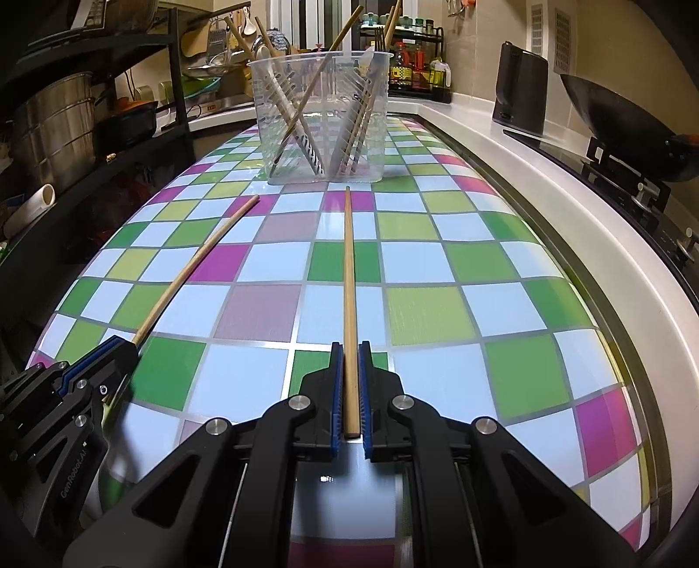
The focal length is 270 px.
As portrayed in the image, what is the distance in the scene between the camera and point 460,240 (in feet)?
0.67

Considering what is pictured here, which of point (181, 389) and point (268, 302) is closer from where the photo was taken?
point (181, 389)

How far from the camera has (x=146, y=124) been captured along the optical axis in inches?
21.68

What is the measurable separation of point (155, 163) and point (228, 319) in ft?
3.44

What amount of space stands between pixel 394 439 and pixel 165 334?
150 mm

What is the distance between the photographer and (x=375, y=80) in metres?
0.22

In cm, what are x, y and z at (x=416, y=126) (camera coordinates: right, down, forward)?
(16.8, -40.0, 57.0)

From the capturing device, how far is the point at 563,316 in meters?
0.14

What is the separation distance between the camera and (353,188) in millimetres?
282

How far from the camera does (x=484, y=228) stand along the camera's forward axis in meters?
0.22

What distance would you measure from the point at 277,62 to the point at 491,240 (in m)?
0.28

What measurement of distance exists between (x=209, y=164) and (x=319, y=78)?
10.24 inches

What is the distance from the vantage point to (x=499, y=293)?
160mm

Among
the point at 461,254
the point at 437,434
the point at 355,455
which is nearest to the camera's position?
the point at 437,434

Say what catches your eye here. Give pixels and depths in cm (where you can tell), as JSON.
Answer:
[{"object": "black kettle", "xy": [520, 87], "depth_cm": 43.1}, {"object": "holder", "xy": [321, 118], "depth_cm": 25.2}, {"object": "wok", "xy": [624, 122]}]

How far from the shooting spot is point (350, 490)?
0.279 feet

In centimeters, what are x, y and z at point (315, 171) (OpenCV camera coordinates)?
(-4.0, -13.5, 29.2)

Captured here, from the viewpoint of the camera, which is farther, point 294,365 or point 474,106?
point 474,106
